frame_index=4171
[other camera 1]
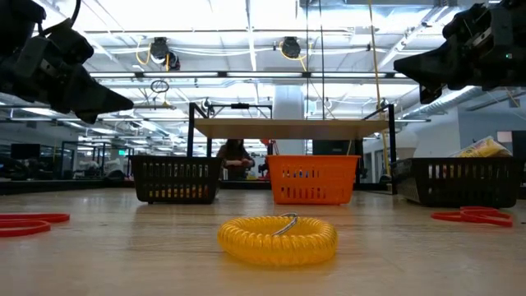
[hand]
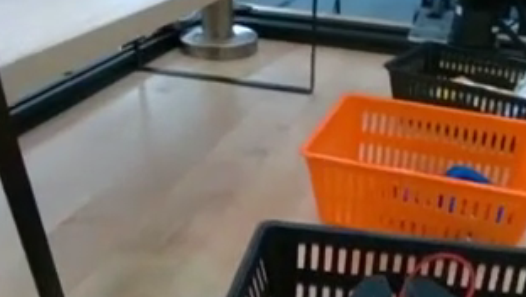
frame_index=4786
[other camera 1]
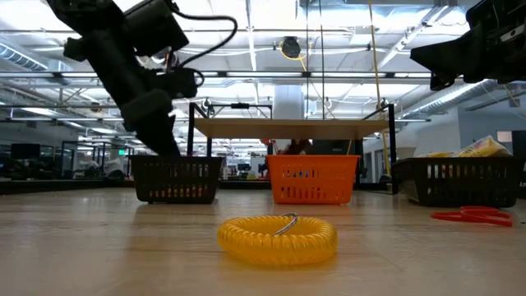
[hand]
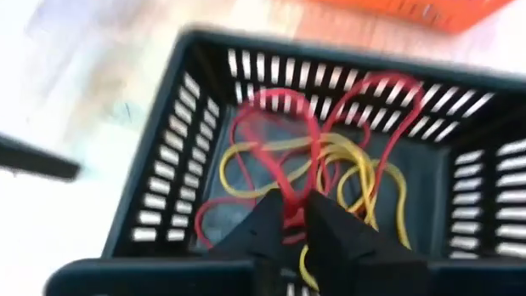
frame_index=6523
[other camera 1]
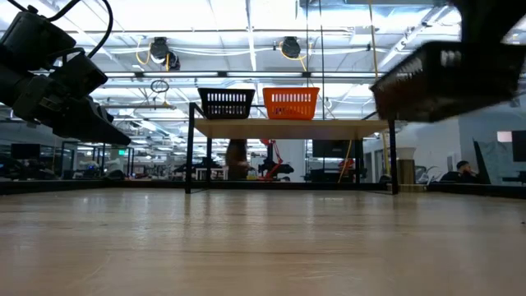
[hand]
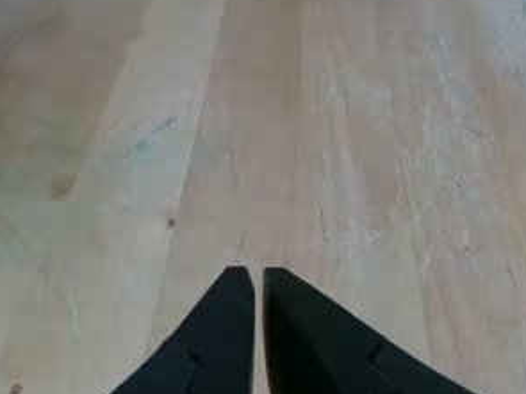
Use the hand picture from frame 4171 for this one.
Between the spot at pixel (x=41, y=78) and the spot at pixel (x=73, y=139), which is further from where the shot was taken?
the spot at pixel (x=73, y=139)

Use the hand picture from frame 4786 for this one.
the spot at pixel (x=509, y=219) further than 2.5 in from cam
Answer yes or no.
yes

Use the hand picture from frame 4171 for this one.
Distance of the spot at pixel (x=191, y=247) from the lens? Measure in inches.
13.9 in

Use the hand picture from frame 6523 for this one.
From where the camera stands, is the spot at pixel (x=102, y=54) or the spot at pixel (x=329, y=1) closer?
the spot at pixel (x=102, y=54)

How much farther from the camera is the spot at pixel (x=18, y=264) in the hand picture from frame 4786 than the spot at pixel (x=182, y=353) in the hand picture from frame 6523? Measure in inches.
3.5 in

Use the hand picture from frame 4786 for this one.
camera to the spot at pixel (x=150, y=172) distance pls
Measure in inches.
4.6 in

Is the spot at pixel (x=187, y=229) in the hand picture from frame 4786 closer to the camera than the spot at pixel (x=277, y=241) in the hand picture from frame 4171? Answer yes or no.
yes

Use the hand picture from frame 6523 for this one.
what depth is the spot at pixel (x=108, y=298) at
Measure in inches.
8.2 in

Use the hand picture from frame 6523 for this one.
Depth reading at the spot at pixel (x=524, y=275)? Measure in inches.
9.2 in

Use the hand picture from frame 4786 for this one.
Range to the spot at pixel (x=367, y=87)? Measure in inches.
5.0 in

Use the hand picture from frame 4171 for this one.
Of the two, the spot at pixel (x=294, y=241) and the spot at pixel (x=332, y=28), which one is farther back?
the spot at pixel (x=332, y=28)

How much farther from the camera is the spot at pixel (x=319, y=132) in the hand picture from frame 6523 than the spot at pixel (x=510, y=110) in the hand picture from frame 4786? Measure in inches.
6.8 in

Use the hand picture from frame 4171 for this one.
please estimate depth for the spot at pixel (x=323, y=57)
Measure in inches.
27.7 in

